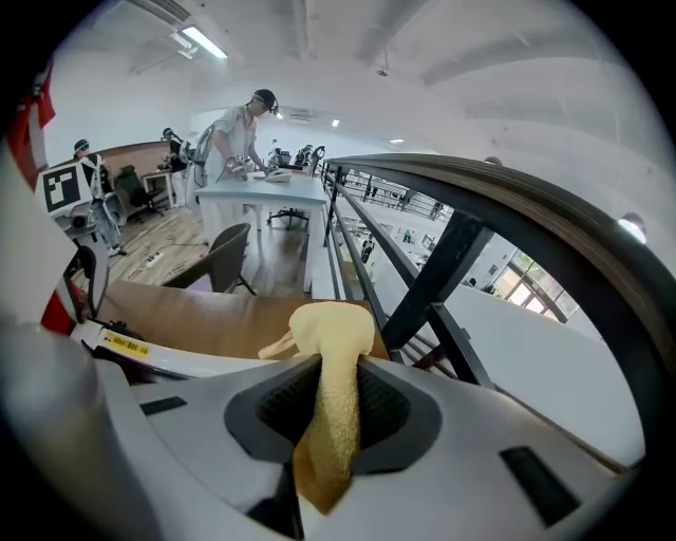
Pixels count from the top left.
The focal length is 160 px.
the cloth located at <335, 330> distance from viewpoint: 4 inches
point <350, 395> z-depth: 4 inches
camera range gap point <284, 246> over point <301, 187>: 29 inches
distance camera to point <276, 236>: 76 inches
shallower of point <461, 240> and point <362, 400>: point <362, 400>
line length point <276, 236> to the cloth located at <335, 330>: 81 inches
